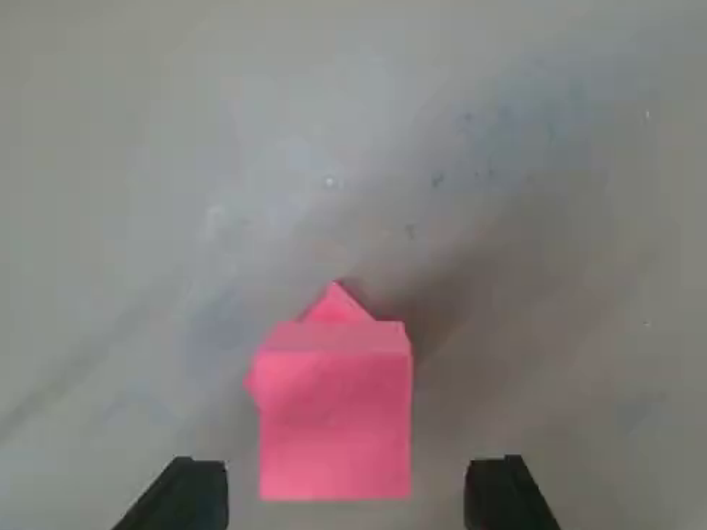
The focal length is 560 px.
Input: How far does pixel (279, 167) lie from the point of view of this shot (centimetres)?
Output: Around 32.3 cm.
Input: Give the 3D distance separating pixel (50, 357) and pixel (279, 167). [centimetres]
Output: About 17.4 cm.
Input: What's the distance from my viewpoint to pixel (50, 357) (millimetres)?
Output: Roughly 334 mm from the viewpoint.
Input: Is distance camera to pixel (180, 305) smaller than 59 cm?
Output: yes
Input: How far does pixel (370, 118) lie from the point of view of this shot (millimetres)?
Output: Roughly 320 mm from the viewpoint.
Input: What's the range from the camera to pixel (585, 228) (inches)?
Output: That's 12.8 in.
